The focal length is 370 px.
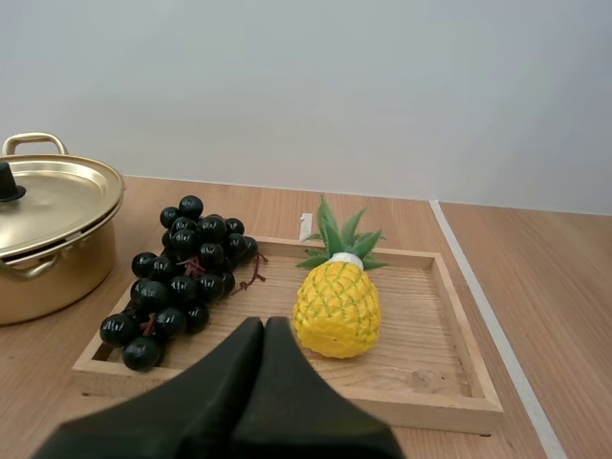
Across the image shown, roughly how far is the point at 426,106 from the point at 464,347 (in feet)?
0.908

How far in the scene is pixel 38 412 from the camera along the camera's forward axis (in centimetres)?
22.4

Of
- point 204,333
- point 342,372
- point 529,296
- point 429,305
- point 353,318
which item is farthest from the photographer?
point 529,296

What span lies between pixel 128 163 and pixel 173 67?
144mm

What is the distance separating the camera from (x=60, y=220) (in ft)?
0.892

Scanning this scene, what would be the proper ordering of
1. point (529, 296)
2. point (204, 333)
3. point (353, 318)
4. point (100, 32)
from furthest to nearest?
point (100, 32) → point (529, 296) → point (204, 333) → point (353, 318)

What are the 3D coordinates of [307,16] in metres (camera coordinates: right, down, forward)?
(-0.002, -0.220, 0.377)

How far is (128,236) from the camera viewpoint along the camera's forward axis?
0.380 meters

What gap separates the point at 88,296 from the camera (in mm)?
306

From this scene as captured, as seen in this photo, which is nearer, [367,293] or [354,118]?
[367,293]

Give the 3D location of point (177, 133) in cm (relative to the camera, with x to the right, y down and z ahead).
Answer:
(-16.1, -12.2, 45.5)

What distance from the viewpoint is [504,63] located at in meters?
0.391

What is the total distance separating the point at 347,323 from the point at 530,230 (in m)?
0.326

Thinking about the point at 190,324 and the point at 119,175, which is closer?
the point at 190,324

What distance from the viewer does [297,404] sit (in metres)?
0.063

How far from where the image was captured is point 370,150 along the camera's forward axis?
45.4 cm

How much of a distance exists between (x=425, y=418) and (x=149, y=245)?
29.0cm

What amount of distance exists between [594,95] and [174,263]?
467 mm

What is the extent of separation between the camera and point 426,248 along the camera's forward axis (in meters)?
0.397

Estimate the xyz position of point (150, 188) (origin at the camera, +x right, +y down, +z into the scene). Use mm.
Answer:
(-199, -55, 467)

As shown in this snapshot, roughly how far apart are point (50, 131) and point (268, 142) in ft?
0.905

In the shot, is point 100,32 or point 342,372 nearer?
point 342,372

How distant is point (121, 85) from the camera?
1.397 feet
